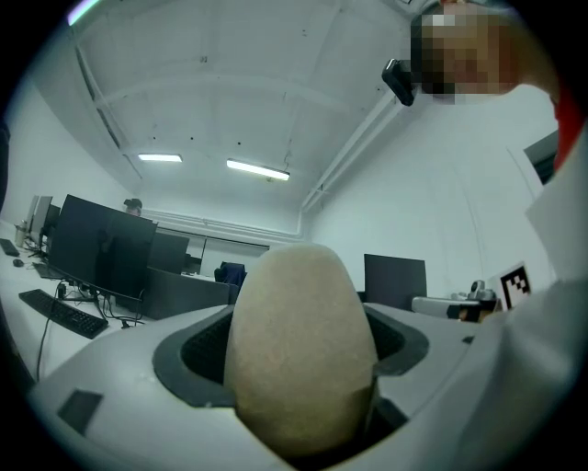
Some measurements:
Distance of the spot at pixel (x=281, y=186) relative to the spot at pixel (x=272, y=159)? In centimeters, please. about 82 centimeters
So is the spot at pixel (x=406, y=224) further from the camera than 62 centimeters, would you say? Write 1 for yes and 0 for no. 1
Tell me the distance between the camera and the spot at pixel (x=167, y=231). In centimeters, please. about 294 centimeters
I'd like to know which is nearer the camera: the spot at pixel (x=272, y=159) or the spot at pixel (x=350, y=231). the spot at pixel (x=350, y=231)
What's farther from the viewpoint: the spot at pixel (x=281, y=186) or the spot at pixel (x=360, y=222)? the spot at pixel (x=281, y=186)
